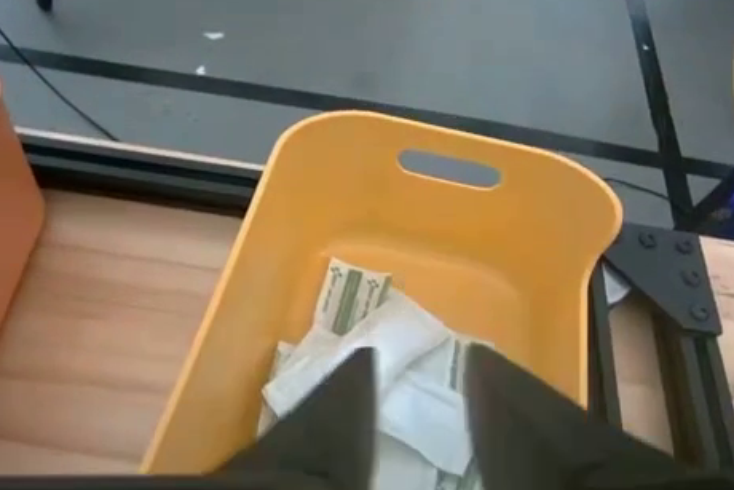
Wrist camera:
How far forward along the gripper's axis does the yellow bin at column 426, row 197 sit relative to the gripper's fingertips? About 15.3 cm, forward only.
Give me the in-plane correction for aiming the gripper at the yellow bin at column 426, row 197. 1.4 cm right and 0.5 cm up, then it's aligned.
